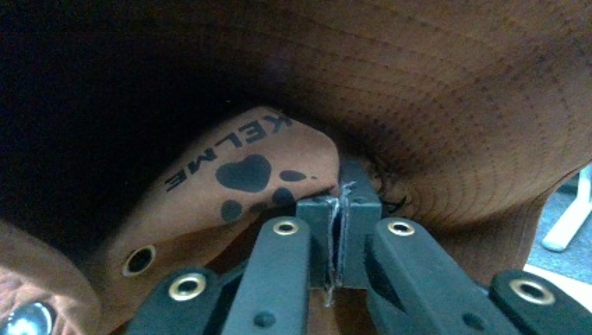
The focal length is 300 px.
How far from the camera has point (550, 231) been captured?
4.300ft

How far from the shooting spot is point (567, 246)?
124.0cm

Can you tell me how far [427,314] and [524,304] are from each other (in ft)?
0.063

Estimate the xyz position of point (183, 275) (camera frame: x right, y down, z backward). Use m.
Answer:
(-0.023, 0.023, -0.063)

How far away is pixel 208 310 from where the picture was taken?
2.13 inches

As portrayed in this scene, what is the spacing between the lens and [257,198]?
92mm

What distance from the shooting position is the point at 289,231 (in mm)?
76

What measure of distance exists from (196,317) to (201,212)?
4.1 cm

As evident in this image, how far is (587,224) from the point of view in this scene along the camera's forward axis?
132.1 centimetres

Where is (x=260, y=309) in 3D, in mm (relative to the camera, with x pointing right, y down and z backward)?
(-6, 24, -51)

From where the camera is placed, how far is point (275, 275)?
0.060 meters

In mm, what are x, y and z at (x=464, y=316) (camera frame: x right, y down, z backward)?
(29, 25, -51)

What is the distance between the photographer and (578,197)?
142.0 centimetres

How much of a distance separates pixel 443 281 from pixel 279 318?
3.2cm

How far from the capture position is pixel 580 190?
141.1 cm
